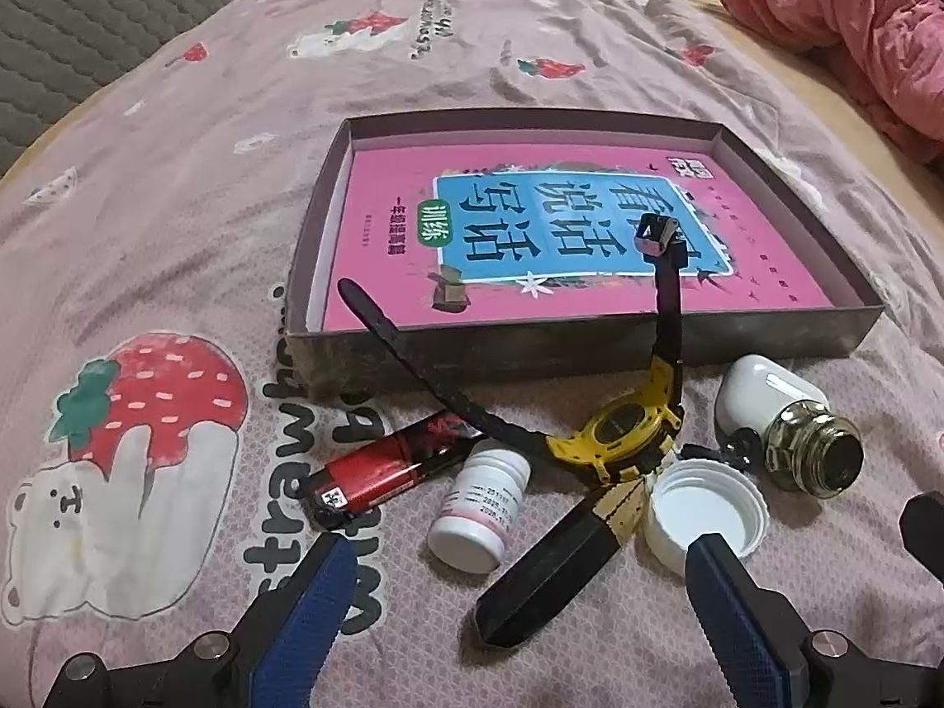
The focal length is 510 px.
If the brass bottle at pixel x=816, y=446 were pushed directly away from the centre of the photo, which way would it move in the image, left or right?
right

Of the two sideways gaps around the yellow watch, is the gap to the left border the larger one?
yes

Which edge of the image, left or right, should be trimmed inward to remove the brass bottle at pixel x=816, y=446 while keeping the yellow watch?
right

